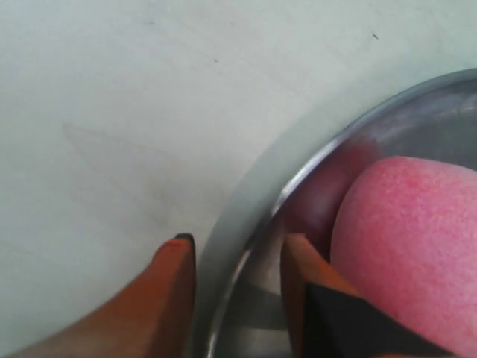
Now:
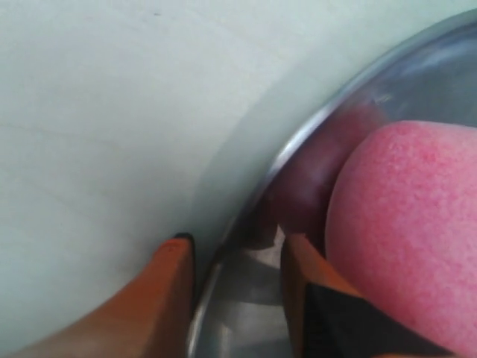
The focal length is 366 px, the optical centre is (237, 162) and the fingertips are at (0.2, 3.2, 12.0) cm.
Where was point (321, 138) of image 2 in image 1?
[330, 166]
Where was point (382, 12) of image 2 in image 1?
[388, 68]
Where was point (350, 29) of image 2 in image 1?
[361, 80]
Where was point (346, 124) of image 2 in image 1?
[352, 156]
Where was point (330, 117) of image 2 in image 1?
[338, 148]
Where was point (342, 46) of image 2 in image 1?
[354, 93]
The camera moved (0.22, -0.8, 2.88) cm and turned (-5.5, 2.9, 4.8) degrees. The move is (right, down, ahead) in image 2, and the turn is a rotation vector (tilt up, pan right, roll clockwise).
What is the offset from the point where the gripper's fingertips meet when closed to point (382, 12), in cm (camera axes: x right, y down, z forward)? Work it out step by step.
In image 1: (388, 68)
Lens distortion: small
Without the rotation = (388, 68) rotated by (5.5, -2.9, -4.8) degrees = (361, 20)
Parallax in x = 361 - 382 = -21 px
Pixels from centre = 361 - 237 = 124 px
Depth = (focal length * move right - pixels from centre * move ahead) / parallax = (366 * 0.22 - 124 * 2.88) / (-21) = (80.52 - 357.12) / (-21) = -276.6 / (-21) = 13.2 cm
Right of the camera = (x - centre x) * depth / focal length = (382 - 237) * 13.2 / 366 = 5.2 cm
Down from the camera = (y - centre y) * depth / focal length = (12 - 162) * 13.2 / 366 = -5.4 cm
Offset = (right, down, depth) - fingertips = (5.2, -5.4, 13.2) - (0.2, 3.2, 12.0) = (5.0, -8.6, 1.2) cm
Would closing now pinch that exact spot? no
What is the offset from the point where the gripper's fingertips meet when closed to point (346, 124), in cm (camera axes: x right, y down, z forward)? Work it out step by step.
In image 1: (352, 156)
Lens distortion: small
Without the rotation = (352, 156) rotated by (5.5, -2.9, -4.8) degrees = (330, 112)
Parallax in x = 330 - 346 = -16 px
Pixels from centre = 330 - 237 = 93 px
Depth = (focal length * move right - pixels from centre * move ahead) / parallax = (366 * 0.22 - 93 * 2.88) / (-16) = (80.52 - 267.84) / (-16) = -187.32 / (-16) = 11.7 cm
Right of the camera = (x - centre x) * depth / focal length = (346 - 237) * 11.7 / 366 = 3.5 cm
Down from the camera = (y - centre y) * depth / focal length = (124 - 162) * 11.7 / 366 = -1.2 cm
Offset = (right, down, depth) - fingertips = (3.5, -1.2, 11.7) - (0.2, 3.2, 12.0) = (3.3, -4.4, -0.3) cm
Would closing now pinch that exact spot? no
